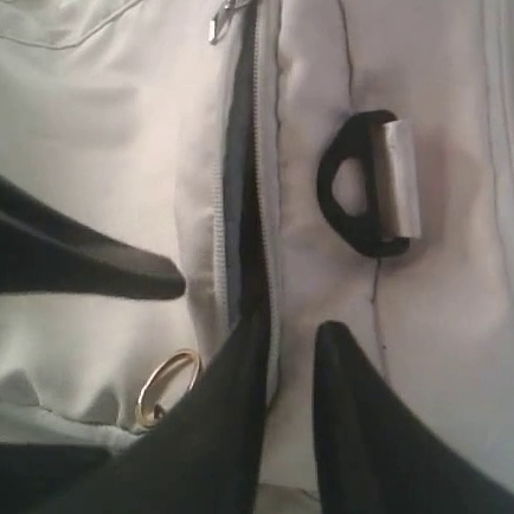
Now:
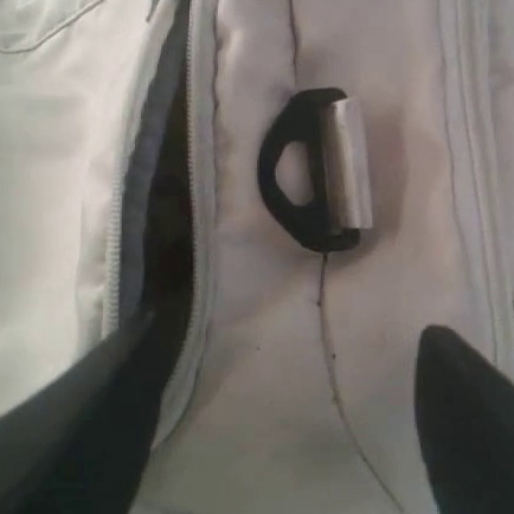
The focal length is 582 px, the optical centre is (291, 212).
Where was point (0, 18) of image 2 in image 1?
[47, 16]
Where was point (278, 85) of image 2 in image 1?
[335, 108]
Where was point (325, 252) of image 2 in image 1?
[378, 257]
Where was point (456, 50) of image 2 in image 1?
[500, 76]
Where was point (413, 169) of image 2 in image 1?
[458, 183]
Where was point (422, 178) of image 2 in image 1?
[465, 191]
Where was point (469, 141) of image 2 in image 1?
[510, 159]
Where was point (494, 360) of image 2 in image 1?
out of view
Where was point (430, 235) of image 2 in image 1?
[472, 242]
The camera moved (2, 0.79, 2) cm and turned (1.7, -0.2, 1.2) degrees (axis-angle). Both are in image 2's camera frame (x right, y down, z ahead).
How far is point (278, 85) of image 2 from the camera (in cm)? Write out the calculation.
In image 1: (335, 108)
Lens distortion: small
Corrected for the turn = (335, 108) rotated by (-1.7, 0.2, -1.2) degrees = (335, 125)
Parallax in x = 335 - 278 = 57 px
Pixels from centre = 335 - 291 = 44 px
Depth = (focal length * move right - pixels from centre * move ahead) / parallax = (582 * 2 - 44 * 2) / 57 = (1164 - 88) / 57 = 1076 / 57 = 18.9 cm
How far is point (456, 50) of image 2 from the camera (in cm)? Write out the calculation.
In image 1: (500, 76)
Lens distortion: small
Corrected for the turn = (500, 76) rotated by (-1.7, 0.2, -1.2) degrees = (498, 90)
Parallax in x = 498 - 456 = 42 px
Pixels from centre = 498 - 291 = 207 px
Depth = (focal length * move right - pixels from centre * move ahead) / parallax = (582 * 2 - 207 * 2) / 42 = (1164 - 414) / 42 = 750 / 42 = 17.9 cm
